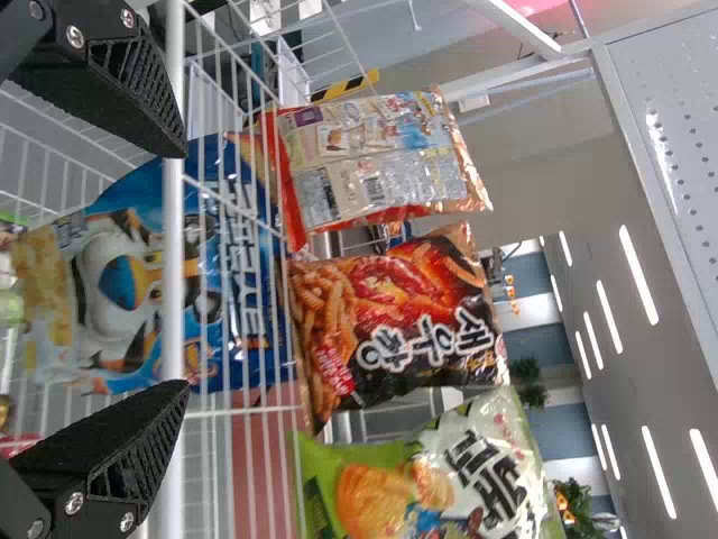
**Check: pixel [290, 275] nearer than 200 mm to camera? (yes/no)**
No

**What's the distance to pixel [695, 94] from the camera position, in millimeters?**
431 mm

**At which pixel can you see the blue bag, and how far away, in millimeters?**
[123, 282], 427 mm

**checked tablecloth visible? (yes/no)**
No

